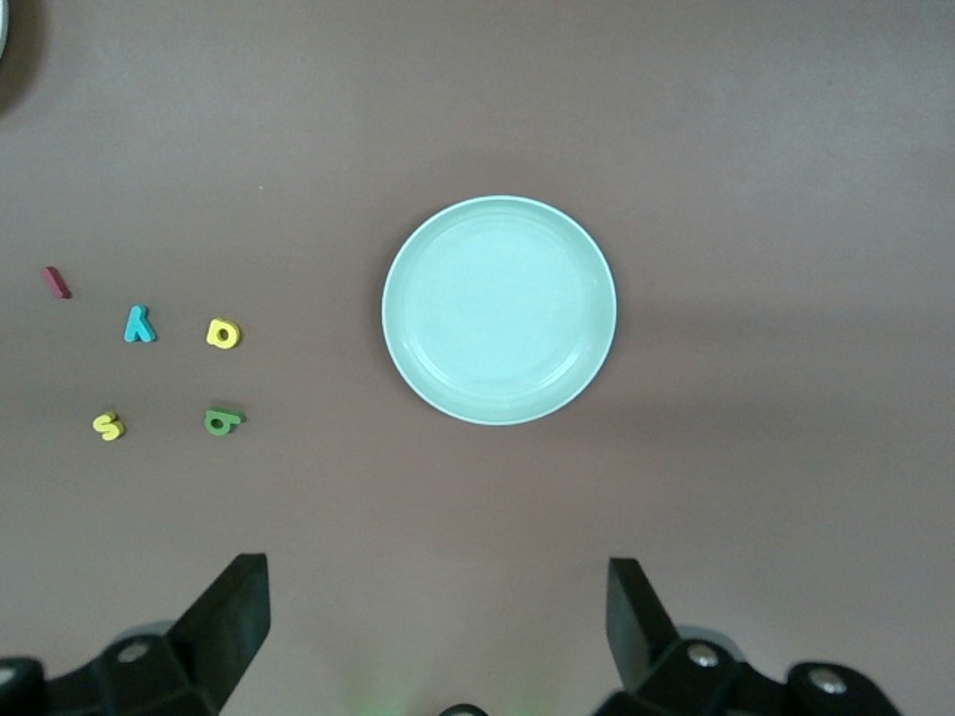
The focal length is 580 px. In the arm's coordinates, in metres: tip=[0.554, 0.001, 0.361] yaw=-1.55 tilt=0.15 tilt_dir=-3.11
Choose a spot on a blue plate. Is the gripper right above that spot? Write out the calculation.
Blue plate: at (499, 305)
Spot straight below the gripper: (463, 320)
Error right in the picture: about 0.031 m
Error up in the picture: about 0.014 m
Picture right, in the arm's axes = (cos(yaw), sin(yaw)) = (cos(-1.55), sin(-1.55)) = (0.021, -1.000)
Picture up, in the arm's axes = (-sin(yaw), cos(yaw)) = (1.000, 0.021)
Move = error right * picture right + error up * picture up = 0.031 * (0.021, -1.000) + 0.014 * (1.000, 0.021) = (0.015, -0.031) m
Target = tip + move = (0.554, 0.001) + (0.015, -0.031) = (0.569, -0.030) m
Distance to move = sqrt(0.015^2 + (-0.031)^2) = 0.034 m
Lined up (within 0.02 m)? 0.034 >= 0.02, so no
